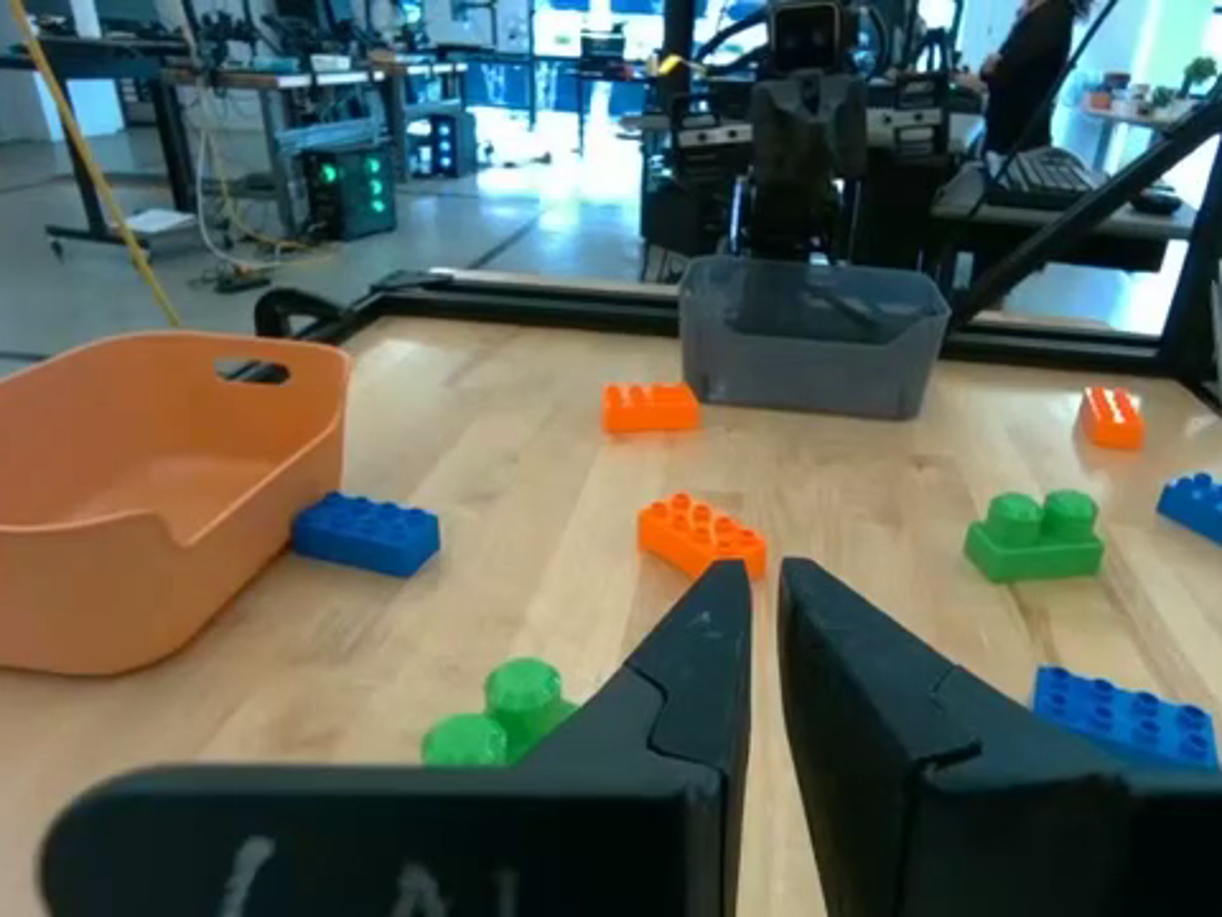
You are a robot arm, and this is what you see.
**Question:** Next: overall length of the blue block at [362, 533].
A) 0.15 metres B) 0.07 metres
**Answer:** B) 0.07 metres

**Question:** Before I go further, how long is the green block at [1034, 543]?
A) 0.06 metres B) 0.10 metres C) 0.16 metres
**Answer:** A) 0.06 metres

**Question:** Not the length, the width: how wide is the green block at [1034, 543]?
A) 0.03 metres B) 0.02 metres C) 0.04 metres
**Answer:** C) 0.04 metres

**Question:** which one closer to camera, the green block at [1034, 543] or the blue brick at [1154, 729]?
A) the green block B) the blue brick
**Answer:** B) the blue brick

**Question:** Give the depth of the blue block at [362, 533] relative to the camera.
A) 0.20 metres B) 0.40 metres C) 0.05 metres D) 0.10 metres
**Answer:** B) 0.40 metres

